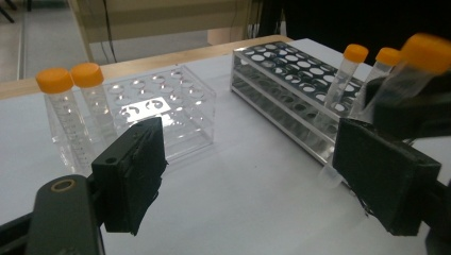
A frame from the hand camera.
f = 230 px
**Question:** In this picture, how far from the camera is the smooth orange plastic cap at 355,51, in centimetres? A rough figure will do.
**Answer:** 23

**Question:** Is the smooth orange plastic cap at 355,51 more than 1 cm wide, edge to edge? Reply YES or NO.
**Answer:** YES

